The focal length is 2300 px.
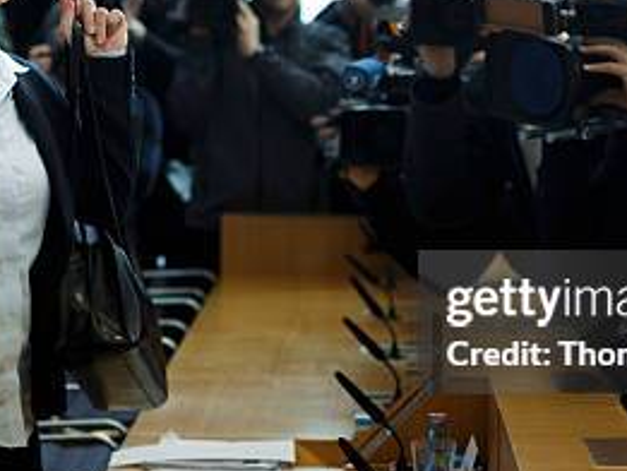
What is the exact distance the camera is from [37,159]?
3.07 metres

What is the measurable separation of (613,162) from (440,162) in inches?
41.0

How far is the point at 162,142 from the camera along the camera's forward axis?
7.57 meters

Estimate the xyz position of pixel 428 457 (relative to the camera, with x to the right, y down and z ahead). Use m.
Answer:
(0.18, 0.35, 3.60)

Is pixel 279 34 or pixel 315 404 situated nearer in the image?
pixel 315 404

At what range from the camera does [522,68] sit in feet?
8.60

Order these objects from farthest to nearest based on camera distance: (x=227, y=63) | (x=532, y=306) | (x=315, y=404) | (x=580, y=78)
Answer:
(x=227, y=63), (x=315, y=404), (x=580, y=78), (x=532, y=306)

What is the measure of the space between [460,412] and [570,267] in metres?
2.80

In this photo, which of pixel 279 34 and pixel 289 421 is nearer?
pixel 289 421

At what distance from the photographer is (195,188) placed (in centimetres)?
750

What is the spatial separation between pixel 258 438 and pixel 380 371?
104cm

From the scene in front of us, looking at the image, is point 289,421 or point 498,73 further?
point 289,421

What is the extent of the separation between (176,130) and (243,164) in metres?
0.27

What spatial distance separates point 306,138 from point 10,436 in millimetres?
4330

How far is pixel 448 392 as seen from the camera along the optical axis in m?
3.96

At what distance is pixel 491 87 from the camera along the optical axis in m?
2.67

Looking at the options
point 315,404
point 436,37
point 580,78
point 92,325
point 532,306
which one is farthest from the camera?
point 315,404

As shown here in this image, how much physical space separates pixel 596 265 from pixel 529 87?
1467 mm

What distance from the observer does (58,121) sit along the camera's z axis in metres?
3.17

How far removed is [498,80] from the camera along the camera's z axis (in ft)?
8.72

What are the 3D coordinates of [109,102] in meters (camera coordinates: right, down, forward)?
(-0.28, -0.19, 3.19)

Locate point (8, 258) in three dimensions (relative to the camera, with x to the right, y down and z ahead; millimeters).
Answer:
(-400, 30, 3013)

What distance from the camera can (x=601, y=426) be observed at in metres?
3.22
